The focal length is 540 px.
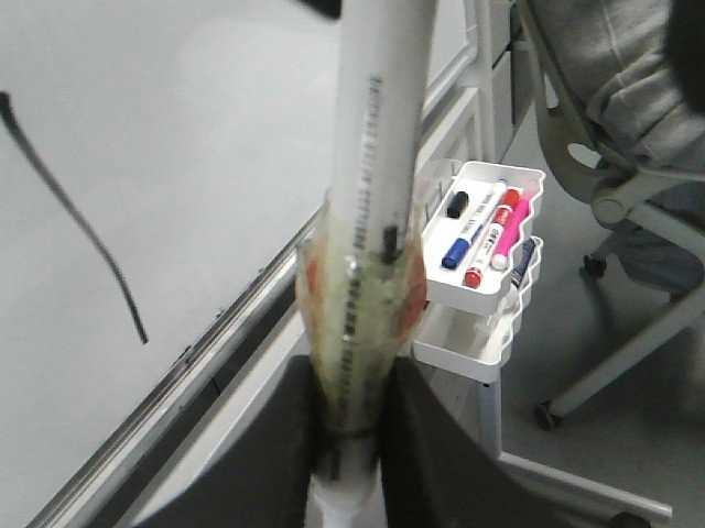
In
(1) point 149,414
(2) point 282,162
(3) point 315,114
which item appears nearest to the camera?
(1) point 149,414

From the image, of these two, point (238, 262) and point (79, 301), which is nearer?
point (79, 301)

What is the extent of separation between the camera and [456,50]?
1.692 feet

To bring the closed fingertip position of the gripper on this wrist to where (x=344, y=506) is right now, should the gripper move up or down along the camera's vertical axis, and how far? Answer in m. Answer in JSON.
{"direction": "down", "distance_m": 0.025}

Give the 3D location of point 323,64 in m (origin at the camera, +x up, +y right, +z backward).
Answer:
(0.102, -0.017, -0.311)

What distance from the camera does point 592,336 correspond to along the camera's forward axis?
4.051ft

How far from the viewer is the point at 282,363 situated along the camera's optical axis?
30.8 cm

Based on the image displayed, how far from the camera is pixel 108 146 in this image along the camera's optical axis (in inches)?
7.60

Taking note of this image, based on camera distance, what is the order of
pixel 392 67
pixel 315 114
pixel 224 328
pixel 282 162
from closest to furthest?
pixel 392 67 < pixel 224 328 < pixel 282 162 < pixel 315 114

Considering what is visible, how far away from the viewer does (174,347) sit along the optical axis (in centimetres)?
23.6

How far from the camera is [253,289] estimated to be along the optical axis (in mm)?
278

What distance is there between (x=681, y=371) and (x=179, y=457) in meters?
1.173

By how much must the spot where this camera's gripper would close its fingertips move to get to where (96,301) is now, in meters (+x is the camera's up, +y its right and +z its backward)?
(0.011, -0.092, -0.081)

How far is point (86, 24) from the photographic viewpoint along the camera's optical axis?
0.180 meters

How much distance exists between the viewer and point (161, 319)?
227 mm

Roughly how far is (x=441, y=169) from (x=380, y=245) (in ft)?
1.483

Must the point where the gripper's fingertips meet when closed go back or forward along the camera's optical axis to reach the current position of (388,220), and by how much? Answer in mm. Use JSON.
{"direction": "back", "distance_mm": 21}

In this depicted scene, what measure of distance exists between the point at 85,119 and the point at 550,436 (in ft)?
3.527

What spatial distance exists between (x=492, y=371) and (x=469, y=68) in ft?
0.990

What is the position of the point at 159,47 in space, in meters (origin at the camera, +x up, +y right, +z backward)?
(0.073, -0.073, -0.207)

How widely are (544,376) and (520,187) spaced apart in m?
0.729

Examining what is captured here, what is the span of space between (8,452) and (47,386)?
2.2 cm

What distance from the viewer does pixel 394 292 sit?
0.331ft

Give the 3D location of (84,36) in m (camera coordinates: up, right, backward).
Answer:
(0.067, -0.088, -0.180)

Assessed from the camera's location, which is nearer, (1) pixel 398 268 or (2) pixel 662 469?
(1) pixel 398 268

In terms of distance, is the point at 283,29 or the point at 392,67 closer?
the point at 392,67

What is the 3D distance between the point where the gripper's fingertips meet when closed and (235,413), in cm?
18.4
